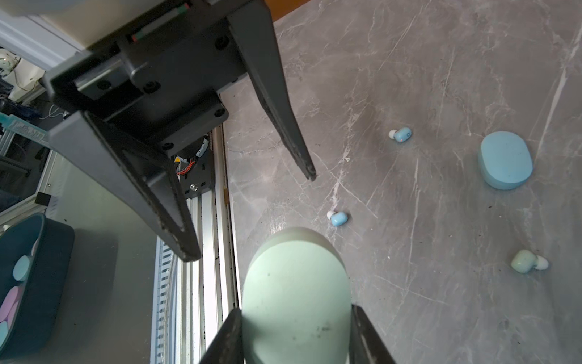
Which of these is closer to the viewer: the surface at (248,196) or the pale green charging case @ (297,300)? The pale green charging case @ (297,300).
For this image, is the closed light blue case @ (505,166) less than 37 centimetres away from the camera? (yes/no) Yes.
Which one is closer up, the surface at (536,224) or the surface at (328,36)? The surface at (536,224).
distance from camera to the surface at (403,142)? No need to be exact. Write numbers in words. Thirty-three centimetres.
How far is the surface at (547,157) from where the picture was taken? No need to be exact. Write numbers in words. Twenty-six centimetres.
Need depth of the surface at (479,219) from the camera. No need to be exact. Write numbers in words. Twenty-six centimetres.
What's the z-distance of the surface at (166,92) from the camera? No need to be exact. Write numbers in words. Thirteen centimetres.
